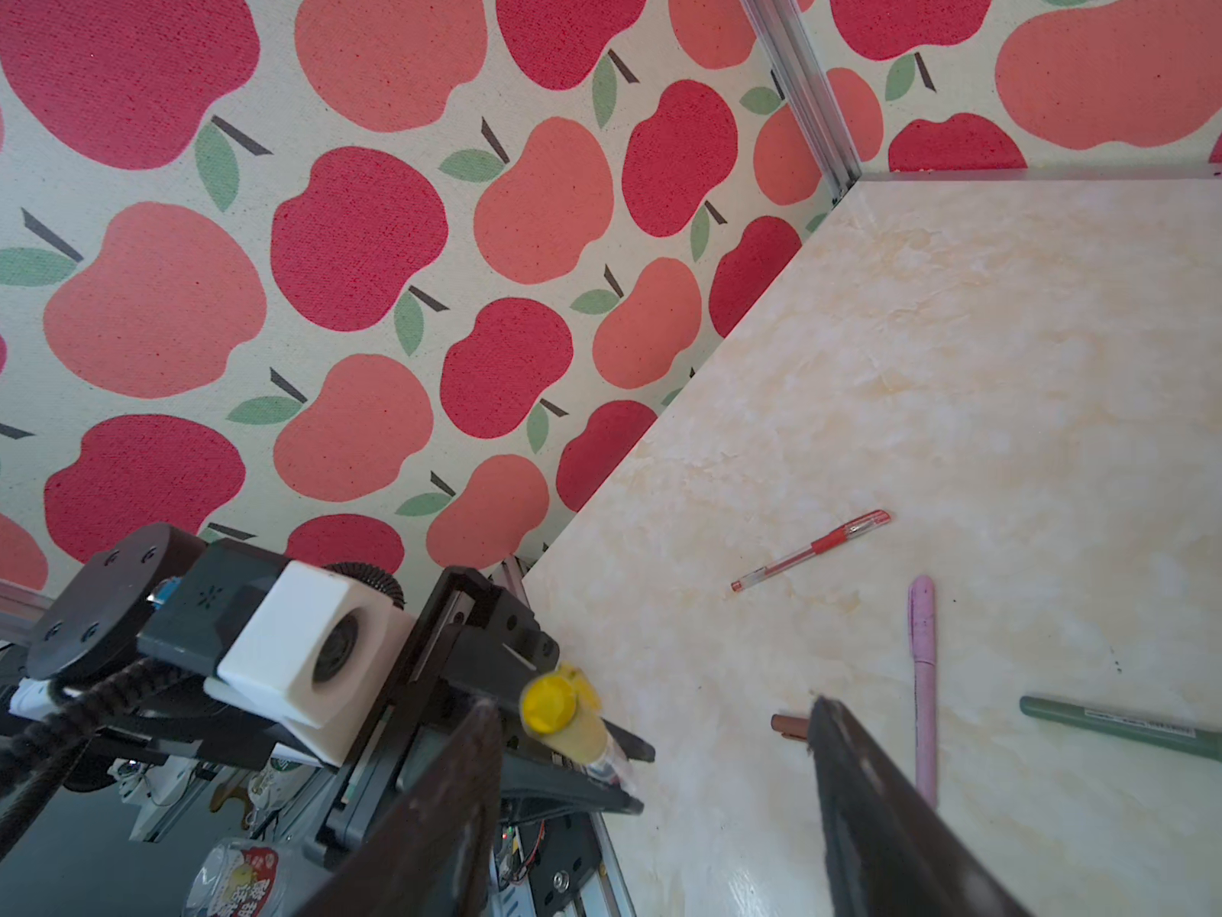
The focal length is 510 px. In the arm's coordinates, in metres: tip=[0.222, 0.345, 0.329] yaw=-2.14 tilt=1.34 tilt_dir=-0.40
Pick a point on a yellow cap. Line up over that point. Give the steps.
Yellow cap: pixel (549, 705)
Where the gripper would land: (1009, 914)
Offset right in the image ≈ -0.039 m
Offset up in the image ≈ 0.016 m
Image right, in the arm's axes = (cos(yaw), sin(yaw)) = (cos(-2.14), sin(-2.14)) = (-0.539, -0.842)
Image up, in the arm's axes = (-sin(yaw), cos(yaw)) = (0.842, -0.539)
Move = offset right · image right + offset up · image up = -0.039 · (-0.539, -0.842) + 0.016 · (0.842, -0.539) = (0.034, 0.024) m
New position = tip + move = (0.222, 0.345) + (0.034, 0.024) = (0.256, 0.369) m
Distance to move = √(0.034² + 0.024²) = 0.042 m
Already lined up (within 0.02 m)? 0.042 ≥ 0.02, so no
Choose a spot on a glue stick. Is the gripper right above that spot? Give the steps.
Glue stick: pixel (602, 761)
Where the gripper would land: (1009, 914)
Offset right in the image ≈ -0.056 m
Offset up in the image ≈ 0.017 m
Image right, in the arm's axes = (cos(yaw), sin(yaw)) = (cos(-2.14), sin(-2.14)) = (-0.539, -0.842)
Image up, in the arm's axes = (-sin(yaw), cos(yaw)) = (0.842, -0.539)
Move = offset right · image right + offset up · image up = -0.056 · (-0.539, -0.842) + 0.017 · (0.842, -0.539) = (0.044, 0.038) m
New position = tip + move = (0.222, 0.345) + (0.044, 0.038) = (0.266, 0.383) m
Distance to move = √(0.044² + 0.038²) = 0.058 m
Lined up (within 0.02 m)? 0.058 ≥ 0.02, so no
